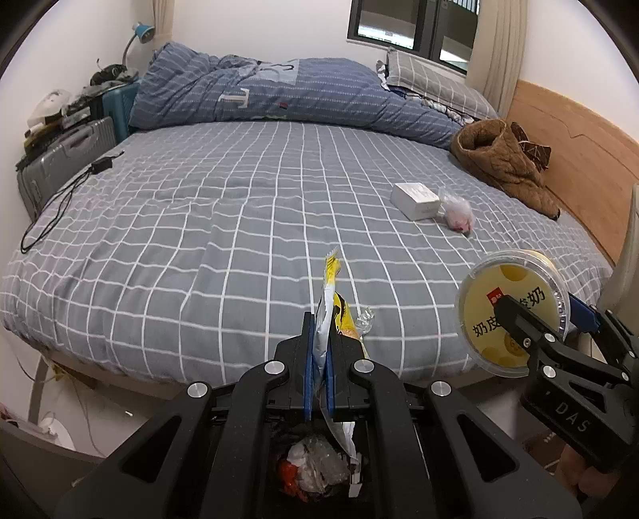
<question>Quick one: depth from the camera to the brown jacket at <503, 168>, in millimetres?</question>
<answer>610 millimetres</answer>
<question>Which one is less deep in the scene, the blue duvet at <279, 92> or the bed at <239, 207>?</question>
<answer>The bed</answer>
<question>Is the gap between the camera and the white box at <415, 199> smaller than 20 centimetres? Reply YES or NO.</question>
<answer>NO</answer>
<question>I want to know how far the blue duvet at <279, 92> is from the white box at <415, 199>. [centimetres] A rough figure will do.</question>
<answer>74 centimetres</answer>
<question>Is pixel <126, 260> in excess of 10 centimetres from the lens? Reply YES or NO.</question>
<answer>YES</answer>
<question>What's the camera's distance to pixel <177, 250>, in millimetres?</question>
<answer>294 millimetres</answer>
